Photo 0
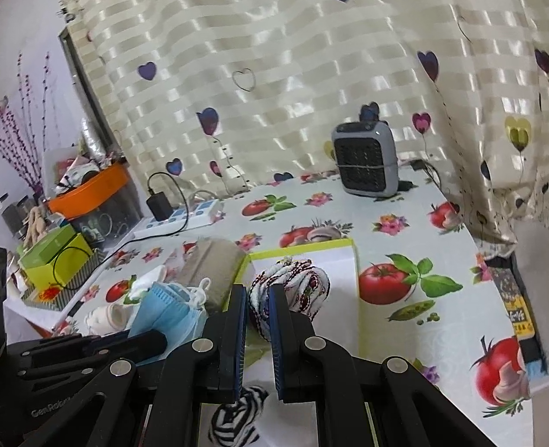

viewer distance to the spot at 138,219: 0.815 meters.
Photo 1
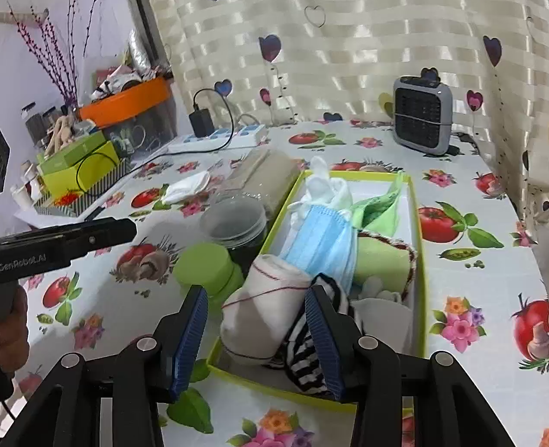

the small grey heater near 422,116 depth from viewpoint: 0.386 meters.
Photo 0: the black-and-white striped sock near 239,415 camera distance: 0.182 meters.
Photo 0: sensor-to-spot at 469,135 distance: 0.386 meters.
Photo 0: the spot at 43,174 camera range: 0.605 meters.
